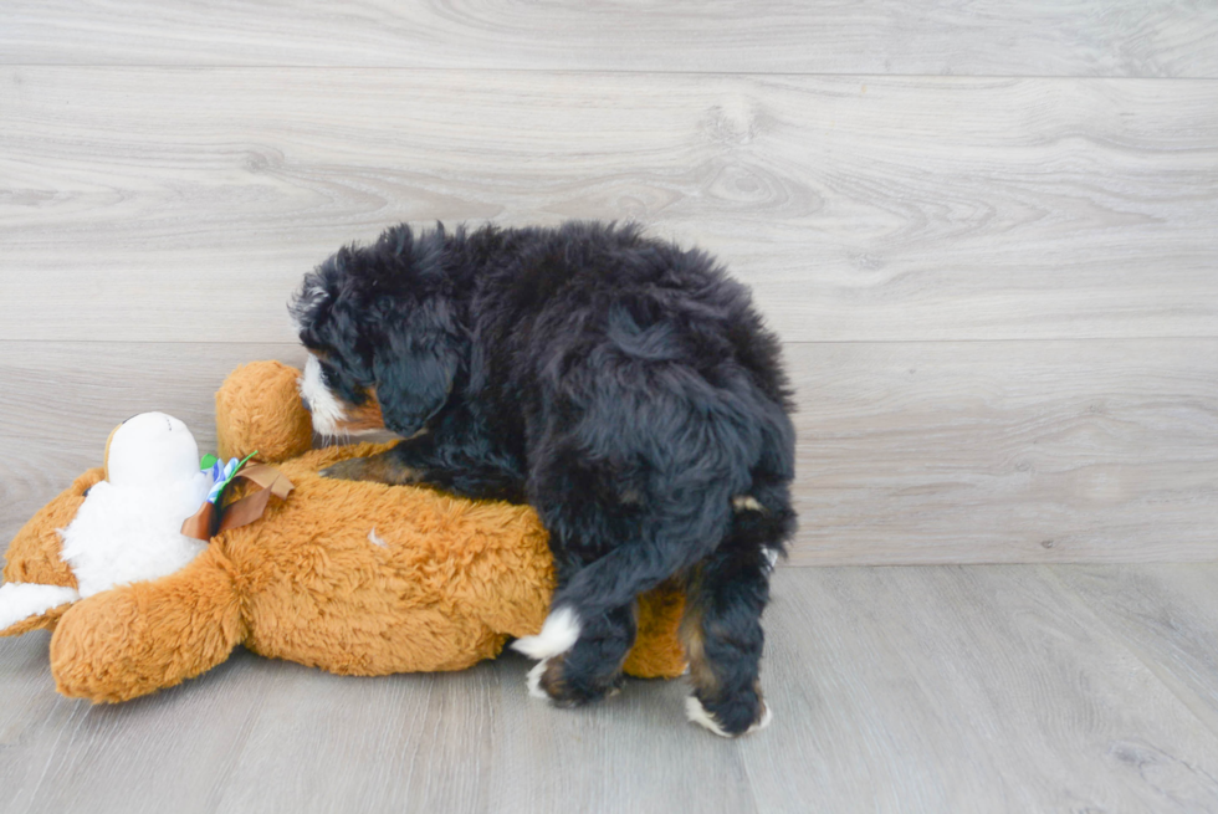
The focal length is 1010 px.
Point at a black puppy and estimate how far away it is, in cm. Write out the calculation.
Location: (576, 428)
Endpoints: (378, 241), (766, 599)
Span in pixels = √((766 - 378)² + (599 - 241)²) = 528 px
True span ≈ 35.0 cm
Distance from the camera = focal length × true span / span in pixels = 1010 × 35.0 / 528 = 67.0 cm
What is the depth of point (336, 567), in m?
0.707
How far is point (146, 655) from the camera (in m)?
0.668
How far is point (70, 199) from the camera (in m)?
0.805
